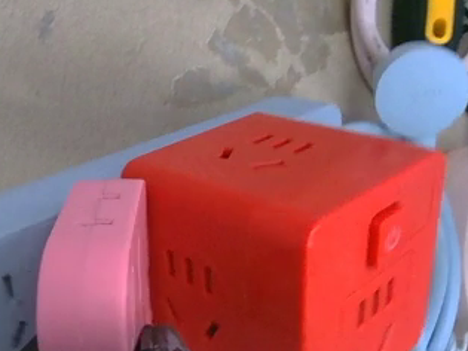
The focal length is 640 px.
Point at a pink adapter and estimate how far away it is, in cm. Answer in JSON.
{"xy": [94, 265], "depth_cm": 11.3}
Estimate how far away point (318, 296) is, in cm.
13.1
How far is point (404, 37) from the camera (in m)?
0.295
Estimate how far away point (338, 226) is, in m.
0.130
